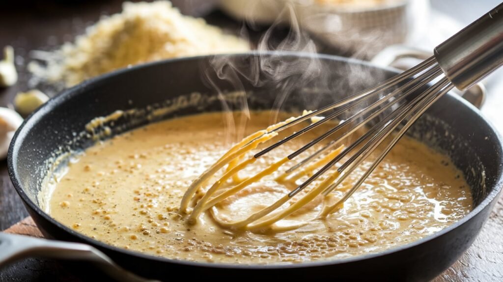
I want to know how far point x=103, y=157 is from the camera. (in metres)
0.540
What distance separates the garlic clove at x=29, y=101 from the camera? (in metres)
0.629
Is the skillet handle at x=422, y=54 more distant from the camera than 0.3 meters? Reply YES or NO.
YES.
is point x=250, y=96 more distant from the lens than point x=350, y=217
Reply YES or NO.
YES.
